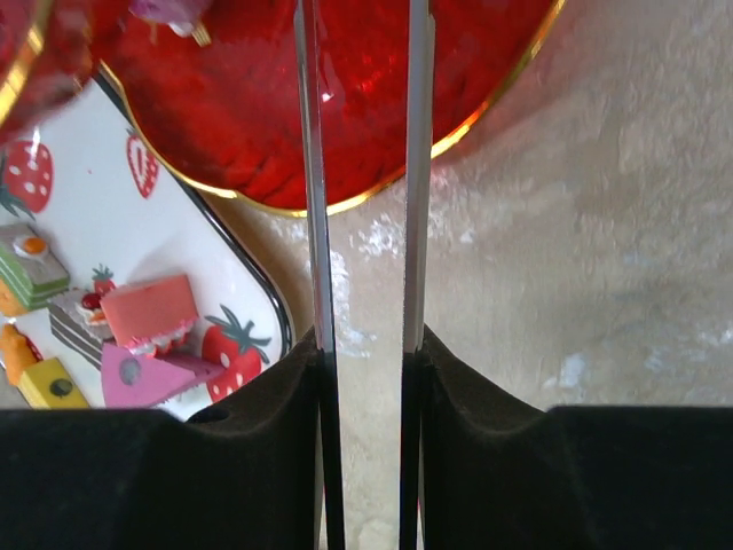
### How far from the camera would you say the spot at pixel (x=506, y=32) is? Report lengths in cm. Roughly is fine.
16

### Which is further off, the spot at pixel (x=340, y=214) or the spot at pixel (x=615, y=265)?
spot at pixel (x=340, y=214)

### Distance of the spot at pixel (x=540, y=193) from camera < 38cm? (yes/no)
Yes

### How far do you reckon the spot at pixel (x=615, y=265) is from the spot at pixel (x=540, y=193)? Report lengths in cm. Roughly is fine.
4

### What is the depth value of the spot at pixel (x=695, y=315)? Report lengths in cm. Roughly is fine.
16

